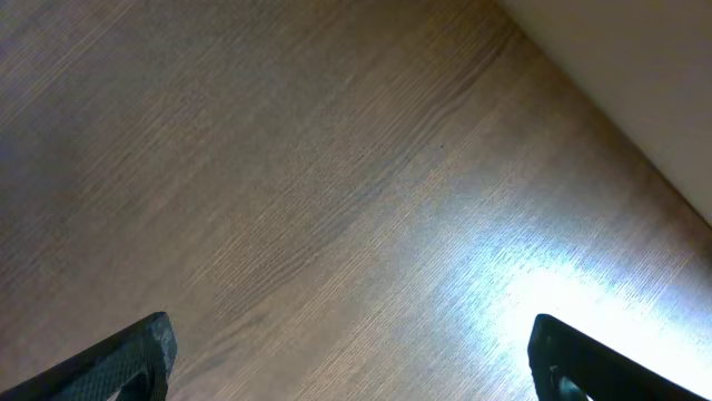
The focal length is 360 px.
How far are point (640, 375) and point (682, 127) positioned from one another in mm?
348

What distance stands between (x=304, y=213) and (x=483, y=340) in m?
0.214

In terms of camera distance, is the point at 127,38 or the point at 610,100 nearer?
the point at 127,38

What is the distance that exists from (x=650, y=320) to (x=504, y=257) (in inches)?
6.97

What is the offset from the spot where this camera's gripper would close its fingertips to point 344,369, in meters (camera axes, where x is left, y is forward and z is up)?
(0.008, 0.241, -0.124)

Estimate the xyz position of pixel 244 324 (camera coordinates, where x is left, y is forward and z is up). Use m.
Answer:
(0.098, 0.325, -0.113)

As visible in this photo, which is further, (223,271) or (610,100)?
(610,100)

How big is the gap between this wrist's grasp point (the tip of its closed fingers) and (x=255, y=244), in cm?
24.8

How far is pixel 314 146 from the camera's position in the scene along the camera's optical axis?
13.12 inches

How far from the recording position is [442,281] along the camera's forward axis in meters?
0.347

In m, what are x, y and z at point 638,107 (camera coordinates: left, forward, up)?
(-0.260, 0.326, 0.084)

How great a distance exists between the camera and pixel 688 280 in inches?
14.96

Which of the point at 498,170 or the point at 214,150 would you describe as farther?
the point at 498,170

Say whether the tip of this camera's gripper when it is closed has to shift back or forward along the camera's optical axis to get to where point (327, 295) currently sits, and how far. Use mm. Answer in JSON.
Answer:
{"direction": "forward", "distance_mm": 239}

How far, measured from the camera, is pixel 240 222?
1.066 feet

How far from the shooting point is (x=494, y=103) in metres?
0.355

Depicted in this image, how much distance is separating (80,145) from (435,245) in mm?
330

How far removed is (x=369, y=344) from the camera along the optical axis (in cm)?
33.9

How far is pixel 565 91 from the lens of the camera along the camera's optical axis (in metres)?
0.364

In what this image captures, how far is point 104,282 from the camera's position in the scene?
1.019ft

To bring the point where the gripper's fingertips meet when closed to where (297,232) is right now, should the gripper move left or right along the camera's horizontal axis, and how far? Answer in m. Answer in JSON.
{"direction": "left", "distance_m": 0.050}

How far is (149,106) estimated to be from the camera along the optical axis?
31.6 cm

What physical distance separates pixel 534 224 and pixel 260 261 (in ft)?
0.881

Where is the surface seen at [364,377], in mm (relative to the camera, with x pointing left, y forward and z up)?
(-11, 338, -167)

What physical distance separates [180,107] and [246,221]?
11.6 cm
